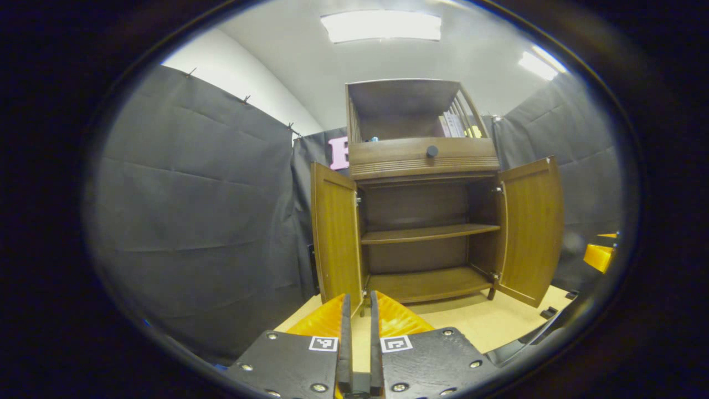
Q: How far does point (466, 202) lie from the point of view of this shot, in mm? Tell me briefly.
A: 814 millimeters or so.
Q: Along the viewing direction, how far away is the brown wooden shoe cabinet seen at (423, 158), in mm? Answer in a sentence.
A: It's 572 millimeters away.
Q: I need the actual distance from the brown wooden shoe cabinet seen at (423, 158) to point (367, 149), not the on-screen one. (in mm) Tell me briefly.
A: Estimated: 206 millimeters.
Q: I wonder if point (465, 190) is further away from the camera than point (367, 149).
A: yes
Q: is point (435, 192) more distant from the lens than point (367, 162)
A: yes
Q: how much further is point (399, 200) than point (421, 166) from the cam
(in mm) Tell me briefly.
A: Just about 300 millimeters.
